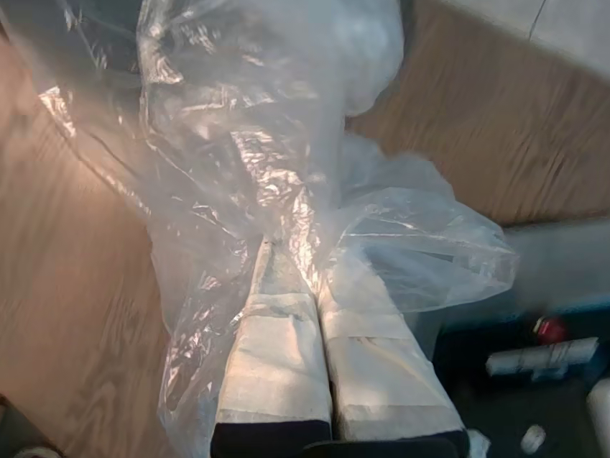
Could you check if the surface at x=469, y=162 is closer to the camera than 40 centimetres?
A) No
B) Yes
A) No
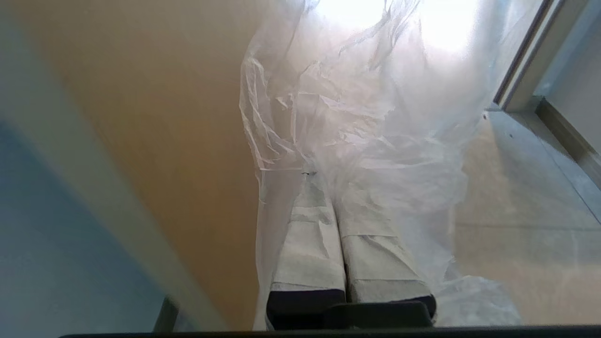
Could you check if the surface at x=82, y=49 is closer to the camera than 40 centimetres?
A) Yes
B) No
A) Yes
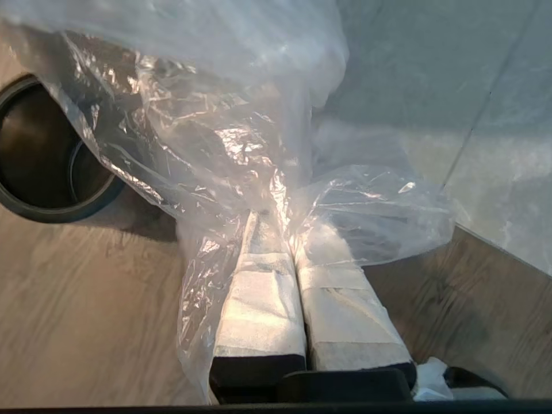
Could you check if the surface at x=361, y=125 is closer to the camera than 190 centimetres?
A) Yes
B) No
A) Yes
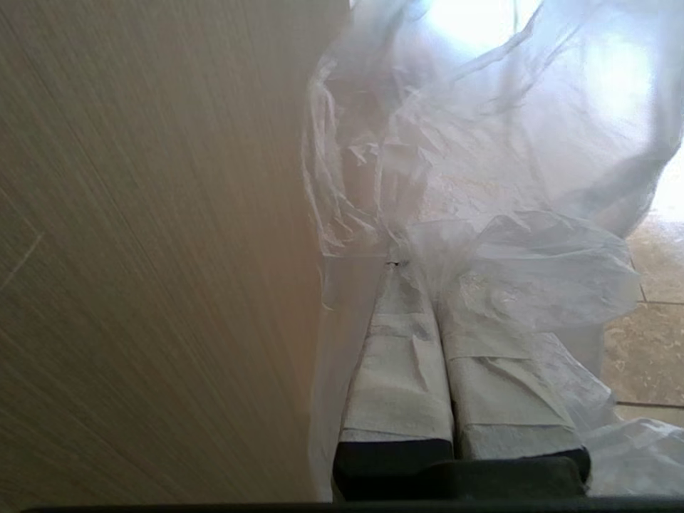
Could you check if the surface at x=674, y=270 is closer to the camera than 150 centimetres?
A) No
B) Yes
B) Yes
